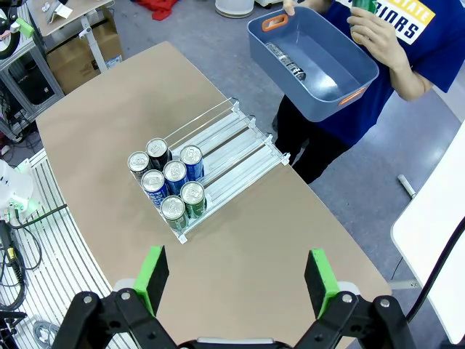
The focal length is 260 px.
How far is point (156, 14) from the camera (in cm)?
223.2
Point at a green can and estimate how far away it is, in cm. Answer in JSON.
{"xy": [192, 192], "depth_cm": 54.8}
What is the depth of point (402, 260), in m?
1.586
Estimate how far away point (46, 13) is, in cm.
120.7
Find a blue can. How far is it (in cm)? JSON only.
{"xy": [175, 171], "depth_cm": 56.1}
